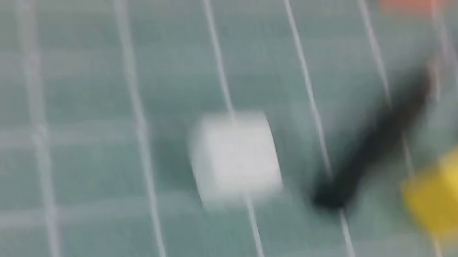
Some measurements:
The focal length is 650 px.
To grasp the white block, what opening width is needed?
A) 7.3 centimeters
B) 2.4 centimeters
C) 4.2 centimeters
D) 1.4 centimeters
C
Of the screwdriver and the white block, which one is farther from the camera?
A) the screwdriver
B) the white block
A
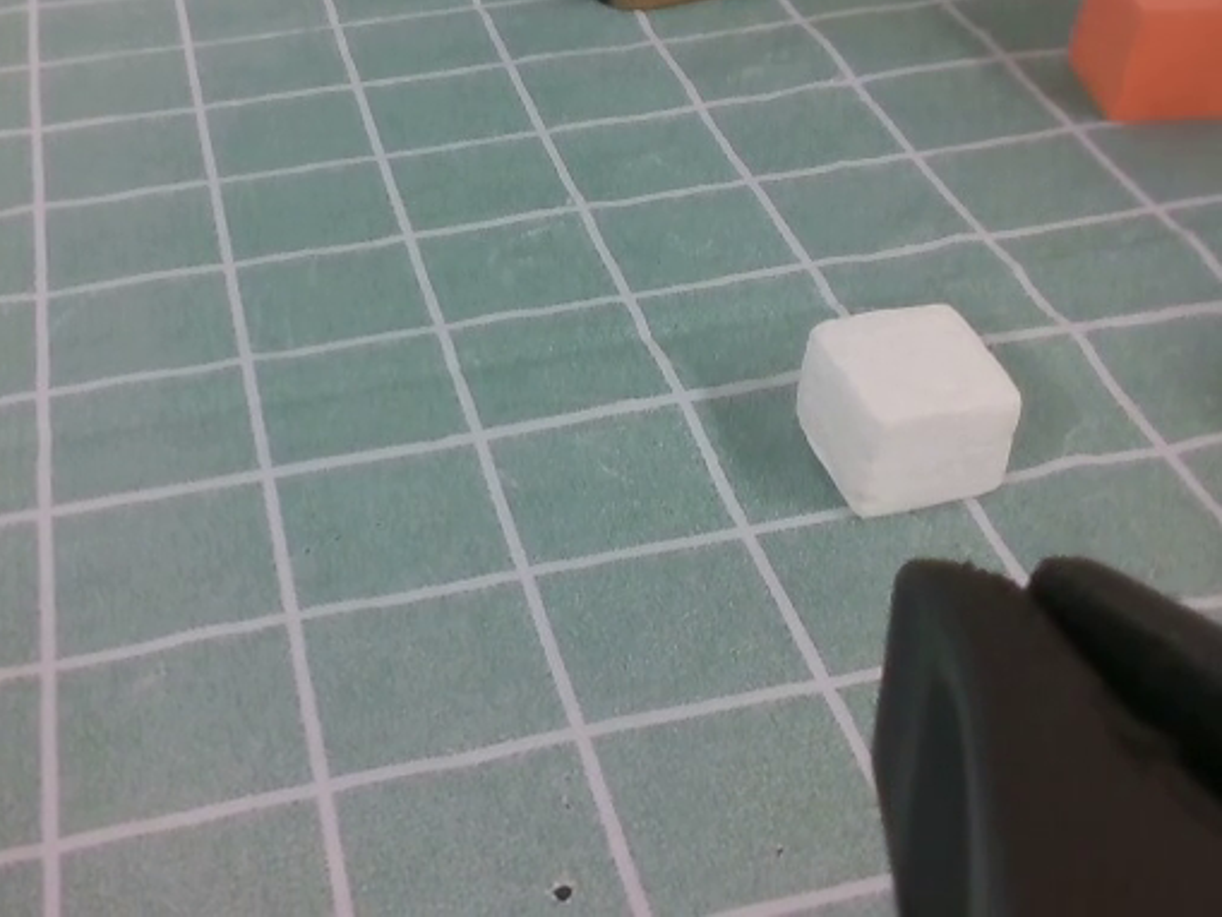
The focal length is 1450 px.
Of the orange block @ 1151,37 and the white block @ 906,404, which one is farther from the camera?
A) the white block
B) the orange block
B
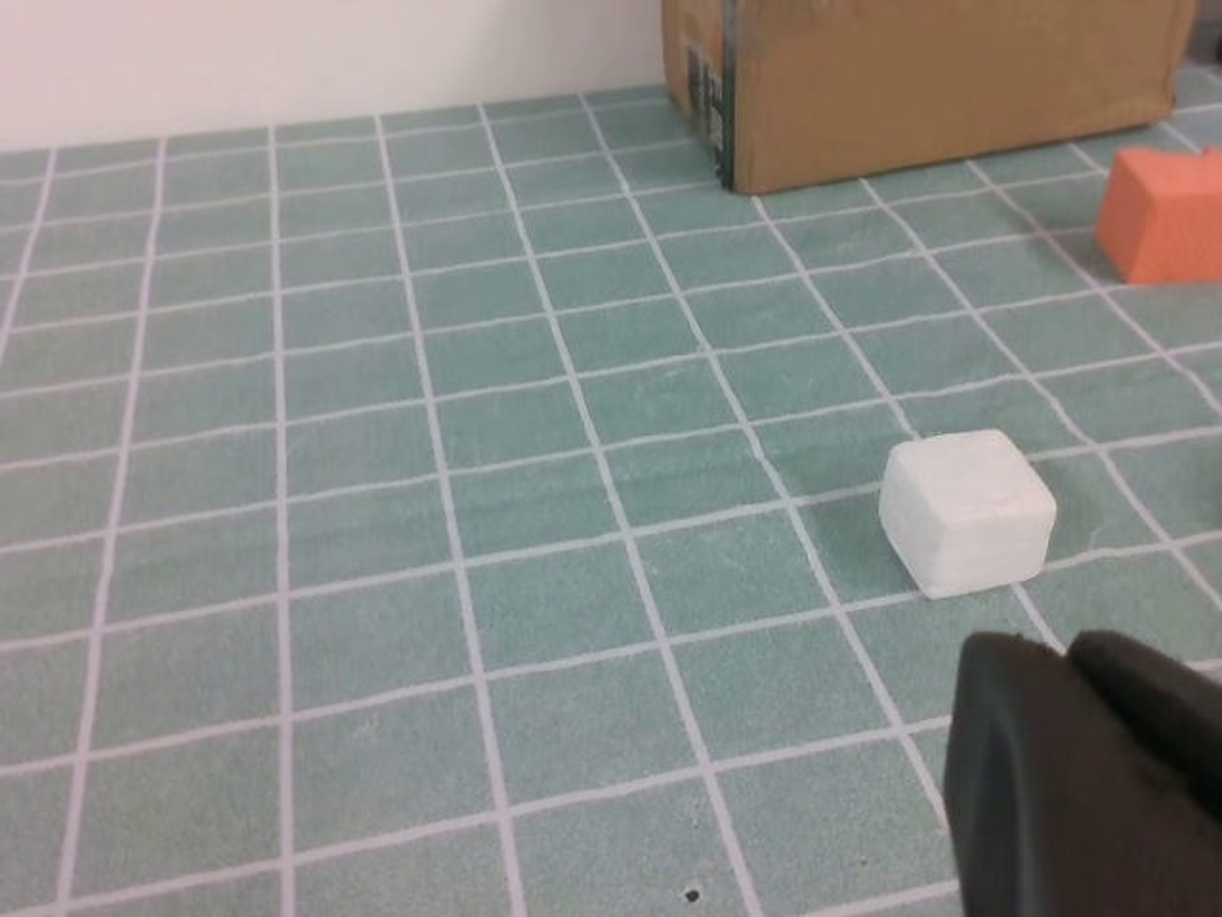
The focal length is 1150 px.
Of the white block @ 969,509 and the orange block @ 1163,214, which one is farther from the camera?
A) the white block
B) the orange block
B
